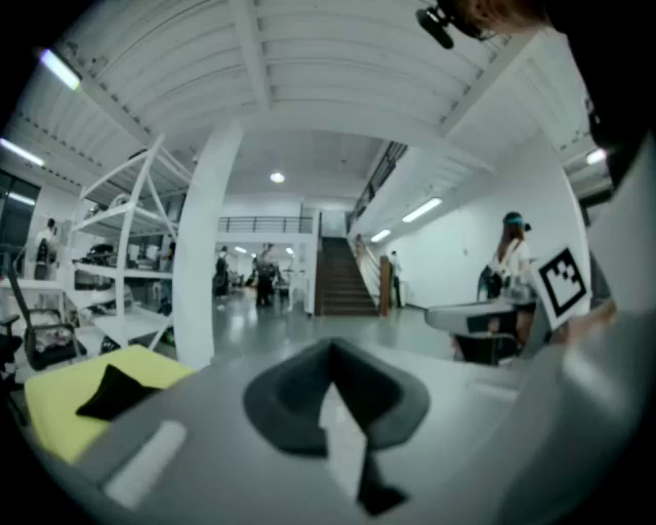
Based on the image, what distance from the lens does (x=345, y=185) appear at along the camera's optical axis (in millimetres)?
6883

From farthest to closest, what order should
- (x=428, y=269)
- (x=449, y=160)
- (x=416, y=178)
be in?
(x=428, y=269) → (x=416, y=178) → (x=449, y=160)

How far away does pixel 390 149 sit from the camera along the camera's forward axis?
2.982 meters

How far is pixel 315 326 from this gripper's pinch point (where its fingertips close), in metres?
2.376

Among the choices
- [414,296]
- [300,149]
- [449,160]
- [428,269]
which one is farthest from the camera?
[300,149]

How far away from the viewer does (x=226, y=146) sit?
3.639 feet

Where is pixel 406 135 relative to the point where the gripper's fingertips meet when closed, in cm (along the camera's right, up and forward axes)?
(86.4, 149.9, 124.1)

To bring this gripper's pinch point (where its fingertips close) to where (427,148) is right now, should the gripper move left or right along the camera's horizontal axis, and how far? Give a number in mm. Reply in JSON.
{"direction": "right", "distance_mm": 1214}

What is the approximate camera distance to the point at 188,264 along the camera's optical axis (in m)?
0.926

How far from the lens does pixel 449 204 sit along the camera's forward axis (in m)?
2.746

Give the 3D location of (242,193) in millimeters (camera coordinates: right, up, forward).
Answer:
(-4409, 3539, 6837)

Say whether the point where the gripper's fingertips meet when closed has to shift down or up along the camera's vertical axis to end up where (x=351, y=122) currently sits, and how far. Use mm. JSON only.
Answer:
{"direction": "up", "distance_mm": 1511}

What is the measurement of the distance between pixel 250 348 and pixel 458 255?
3.741m

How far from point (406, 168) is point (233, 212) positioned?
23.729 ft

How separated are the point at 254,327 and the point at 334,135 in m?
6.110

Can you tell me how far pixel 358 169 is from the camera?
6330 mm

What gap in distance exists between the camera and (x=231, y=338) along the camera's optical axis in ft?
4.972

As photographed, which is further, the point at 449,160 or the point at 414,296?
the point at 414,296

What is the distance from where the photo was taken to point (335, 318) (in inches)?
109.80

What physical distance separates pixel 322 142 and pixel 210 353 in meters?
6.499

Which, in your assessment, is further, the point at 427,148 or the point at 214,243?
the point at 427,148

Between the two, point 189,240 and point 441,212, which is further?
point 441,212

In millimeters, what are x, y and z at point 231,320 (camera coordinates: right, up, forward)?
(-1599, -936, 2183)

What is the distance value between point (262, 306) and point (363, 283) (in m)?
2.614

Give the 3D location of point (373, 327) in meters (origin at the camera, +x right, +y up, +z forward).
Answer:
(0.688, -1.010, 2.258)

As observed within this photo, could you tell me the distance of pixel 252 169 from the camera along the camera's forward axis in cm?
588.8

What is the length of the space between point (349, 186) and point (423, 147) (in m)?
5.883
